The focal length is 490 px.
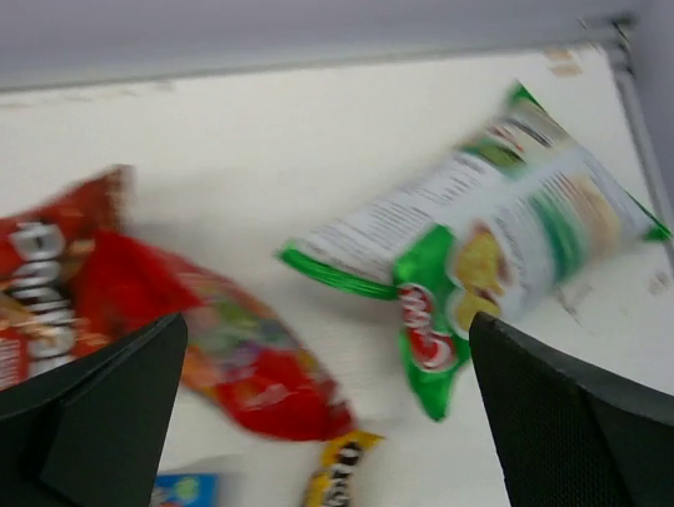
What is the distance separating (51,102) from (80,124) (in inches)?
1.53

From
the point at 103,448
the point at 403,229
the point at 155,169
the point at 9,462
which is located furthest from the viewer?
the point at 155,169

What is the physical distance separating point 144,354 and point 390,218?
22.1cm

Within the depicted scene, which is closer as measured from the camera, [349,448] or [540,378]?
[540,378]

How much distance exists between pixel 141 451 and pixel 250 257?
0.992 feet

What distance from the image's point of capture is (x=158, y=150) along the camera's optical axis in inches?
17.24

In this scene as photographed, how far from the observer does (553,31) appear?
19.33 inches

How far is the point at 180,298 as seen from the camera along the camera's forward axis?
303 mm

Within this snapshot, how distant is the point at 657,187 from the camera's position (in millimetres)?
452

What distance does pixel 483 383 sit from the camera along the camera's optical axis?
137mm

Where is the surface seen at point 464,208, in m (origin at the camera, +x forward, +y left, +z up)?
(0.314, -0.081, 0.029)

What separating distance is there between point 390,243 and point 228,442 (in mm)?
201

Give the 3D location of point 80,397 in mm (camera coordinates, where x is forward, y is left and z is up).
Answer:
(87, 46, -26)

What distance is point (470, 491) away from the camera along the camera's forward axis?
14.40 inches

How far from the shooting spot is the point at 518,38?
19.10 inches

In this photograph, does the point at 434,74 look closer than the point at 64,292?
No

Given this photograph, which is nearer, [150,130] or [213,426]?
[213,426]

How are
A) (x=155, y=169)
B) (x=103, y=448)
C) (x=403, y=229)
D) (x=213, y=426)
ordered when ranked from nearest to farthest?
(x=103, y=448) → (x=403, y=229) → (x=213, y=426) → (x=155, y=169)

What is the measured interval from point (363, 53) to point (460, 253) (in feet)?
0.857

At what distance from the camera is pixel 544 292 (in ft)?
1.128

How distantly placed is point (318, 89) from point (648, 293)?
1.110 feet

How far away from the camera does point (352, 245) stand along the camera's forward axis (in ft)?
1.026

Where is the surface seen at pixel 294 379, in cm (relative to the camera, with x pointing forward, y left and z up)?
(28.3, 2.5, -7.3)
